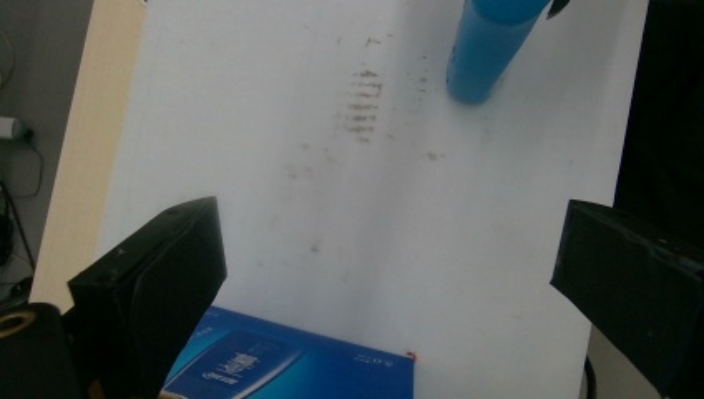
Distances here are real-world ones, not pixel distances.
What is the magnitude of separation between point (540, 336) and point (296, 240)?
0.238 meters

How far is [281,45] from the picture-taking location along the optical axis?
0.372m

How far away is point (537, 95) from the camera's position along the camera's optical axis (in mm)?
328

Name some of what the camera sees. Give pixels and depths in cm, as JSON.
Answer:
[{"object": "bottle", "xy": [485, 50], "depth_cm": 23.3}]

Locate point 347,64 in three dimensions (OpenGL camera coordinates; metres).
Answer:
(-0.003, 0.135, -0.359)

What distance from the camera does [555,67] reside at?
0.327 metres

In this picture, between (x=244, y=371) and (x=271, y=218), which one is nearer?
(x=244, y=371)

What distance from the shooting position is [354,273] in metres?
0.344

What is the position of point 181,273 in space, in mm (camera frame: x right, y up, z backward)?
(-35, -15, -74)

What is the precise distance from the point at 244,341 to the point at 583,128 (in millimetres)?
347

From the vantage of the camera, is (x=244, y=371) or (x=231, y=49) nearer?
(x=244, y=371)

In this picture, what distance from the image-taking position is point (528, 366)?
1.031ft

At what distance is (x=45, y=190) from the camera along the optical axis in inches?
47.62

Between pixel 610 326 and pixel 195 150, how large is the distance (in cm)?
38.5

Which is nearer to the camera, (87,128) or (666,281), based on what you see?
(666,281)

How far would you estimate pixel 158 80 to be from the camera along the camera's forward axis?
39.4 cm

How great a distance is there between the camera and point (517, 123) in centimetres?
32.9

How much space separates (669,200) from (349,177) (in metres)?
0.361
